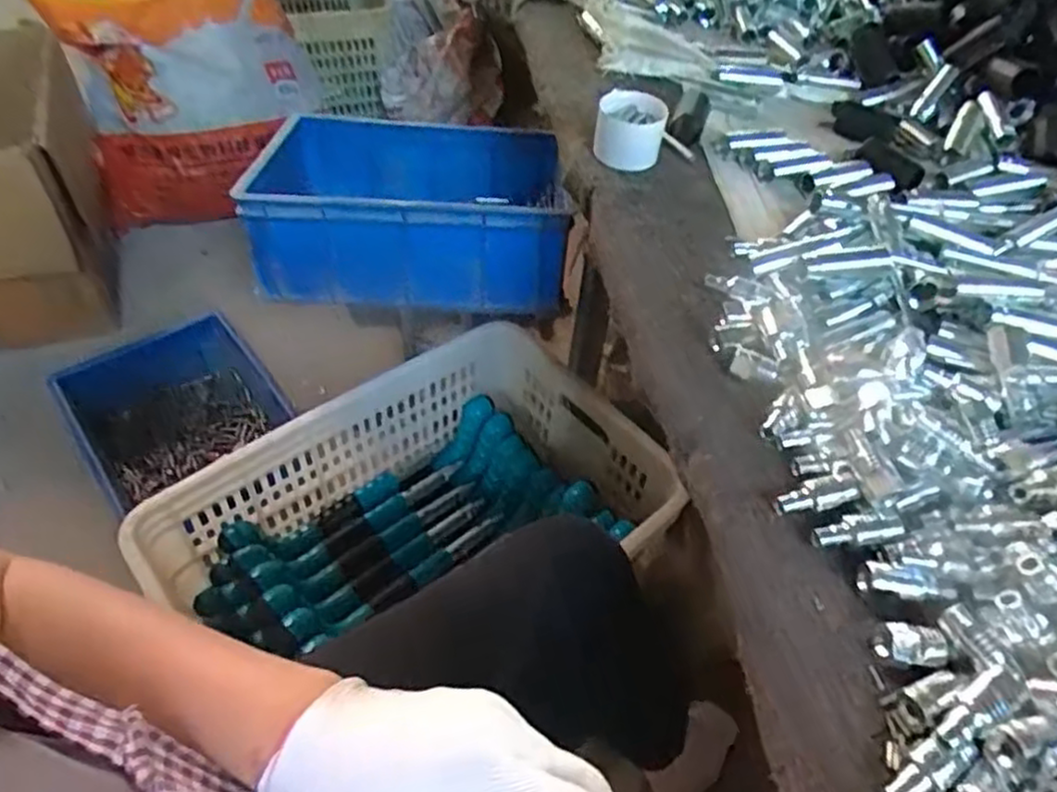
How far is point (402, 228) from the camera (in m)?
0.885
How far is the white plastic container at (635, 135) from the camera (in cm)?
71.1
